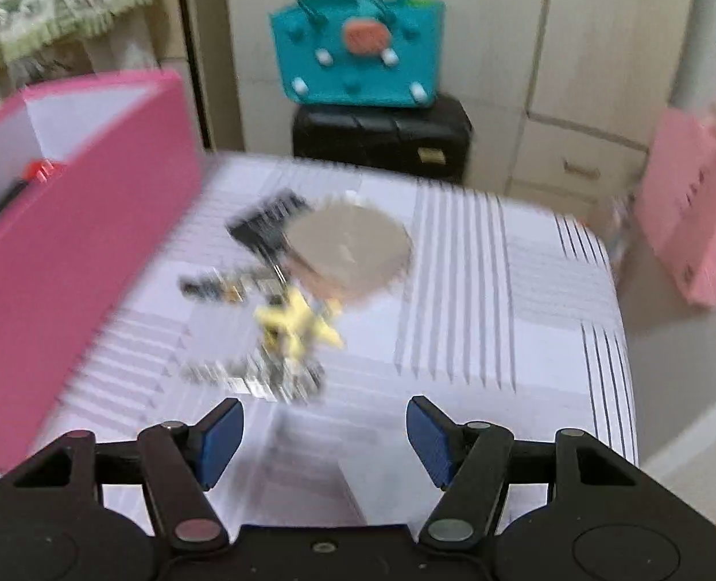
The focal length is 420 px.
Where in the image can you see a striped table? x=501, y=269
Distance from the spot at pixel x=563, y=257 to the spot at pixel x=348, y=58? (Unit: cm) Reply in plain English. It comes to 59.2 centimetres.
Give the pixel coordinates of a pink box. x=41, y=257
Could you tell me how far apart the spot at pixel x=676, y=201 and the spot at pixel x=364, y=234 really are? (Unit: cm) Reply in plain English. It's about 68.0 centimetres.
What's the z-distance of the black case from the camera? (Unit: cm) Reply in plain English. It's 77.9 centimetres away.
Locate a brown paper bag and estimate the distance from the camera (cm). I can't answer that: there isn't a brown paper bag in the photo.
